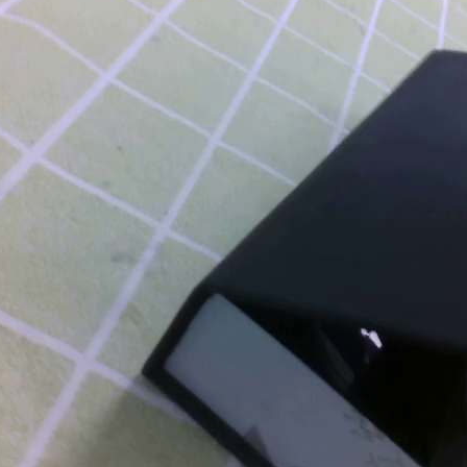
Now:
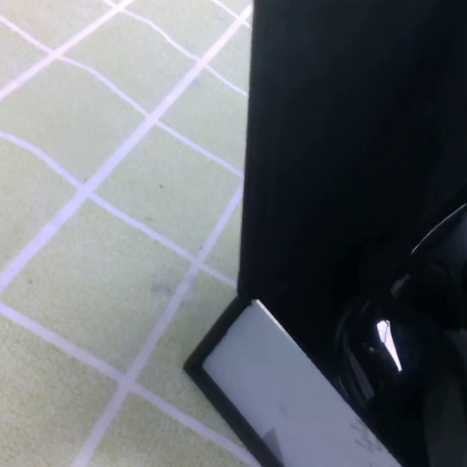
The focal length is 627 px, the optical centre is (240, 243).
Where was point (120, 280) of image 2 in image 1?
[75, 251]
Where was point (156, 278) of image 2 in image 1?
[117, 247]
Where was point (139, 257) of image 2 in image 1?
[96, 225]
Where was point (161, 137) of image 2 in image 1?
[117, 96]
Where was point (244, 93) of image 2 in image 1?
[210, 49]
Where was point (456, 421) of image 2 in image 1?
on the gripper
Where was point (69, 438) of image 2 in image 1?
[20, 426]
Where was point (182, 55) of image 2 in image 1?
[139, 10]
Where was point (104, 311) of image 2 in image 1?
[58, 284]
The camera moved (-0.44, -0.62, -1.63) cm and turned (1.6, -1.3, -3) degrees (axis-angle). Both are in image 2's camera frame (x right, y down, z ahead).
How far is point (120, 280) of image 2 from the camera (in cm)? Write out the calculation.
Same point in image 1: (75, 251)
Lens distortion: small
Corrected for the turn = (75, 251) rotated by (-1.6, 1.3, 3) degrees = (89, 260)
Parallax in x = 89 − 120 = -31 px
Pixels from centre = 89 − 240 = -151 px
Depth = (focal length × move right − pixels from centre × move ahead) ÷ parallax = (627 × (-0.44) − (-151) × (-1.63)) ÷ (-31) = (-275.88 − 246.13) ÷ (-31) = -522.01 ÷ (-31) = 16.8 cm
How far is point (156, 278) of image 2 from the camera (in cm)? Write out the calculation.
Same point in image 1: (117, 247)
Lens distortion: small
Corrected for the turn = (117, 247) rotated by (-1.6, 1.3, 3) degrees = (131, 258)
Parallax in x = 131 − 156 = -25 px
Pixels from centre = 131 − 240 = -109 px
Depth = (focal length × move right − pixels from centre × move ahead) ÷ parallax = (627 × (-0.44) − (-109) × (-1.63)) ÷ (-25) = (-275.88 − 177.67) ÷ (-25) = -453.55 ÷ (-25) = 18.1 cm
